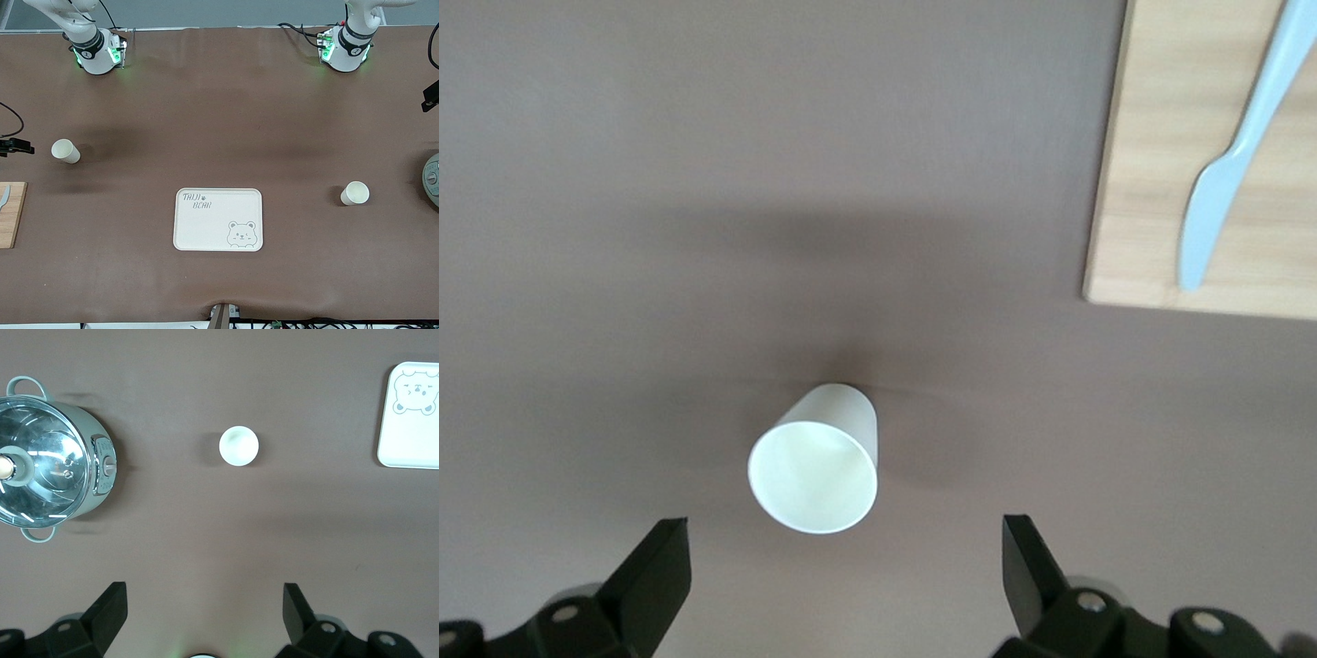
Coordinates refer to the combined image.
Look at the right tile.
1. does the point at 1013,545 sit further than 0.3 m away from the lens
Answer yes or no.
no
2. If I'm looking through this camera, how far away is the point at 874,195? Reply in plain English.
Roughly 0.335 m from the viewpoint.
3. How far into the scene is the point at 832,319, counting from the camera? Reply in plain English.
0.362 m or so.
4. Range to the point at 794,533? Reply in plain English.
The point at 794,533 sits about 0.418 m away.
5. Tell me the distance from the camera to the point at 1027,282. Reply in plain English.
Roughly 0.340 m from the viewpoint.
